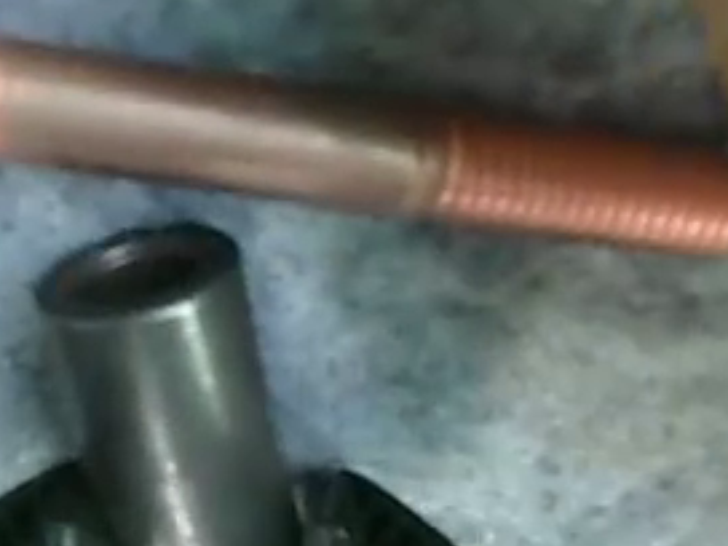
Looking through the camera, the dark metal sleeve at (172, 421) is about 3.9 in away.
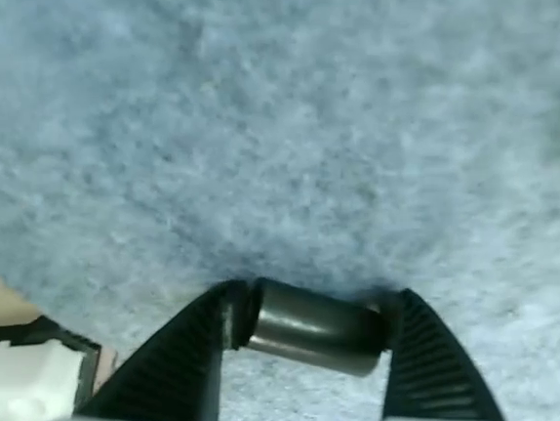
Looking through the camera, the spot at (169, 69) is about 3.0 in away.
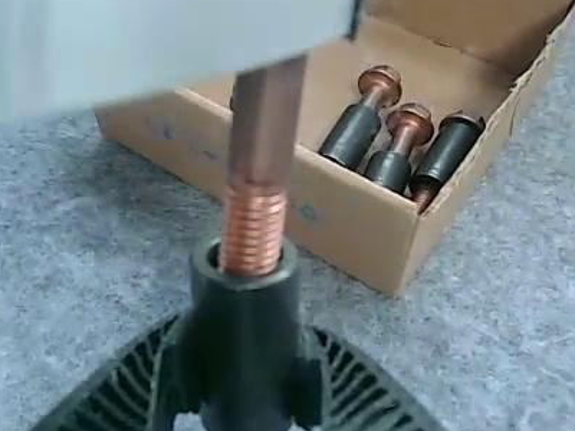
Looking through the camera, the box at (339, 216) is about 8.6 in away.
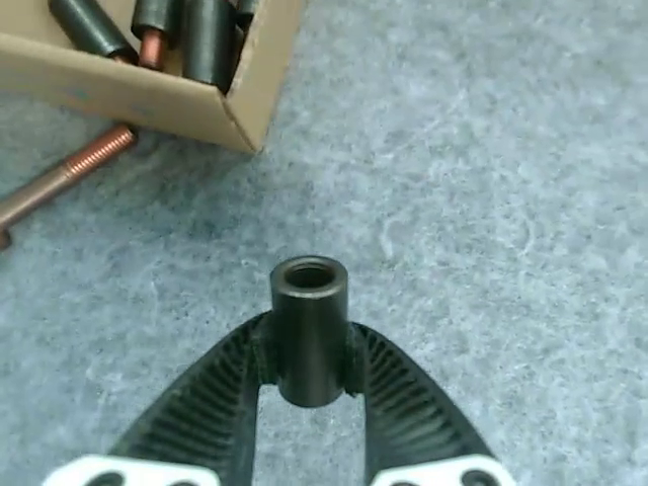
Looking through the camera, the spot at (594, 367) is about 6.4 in away.
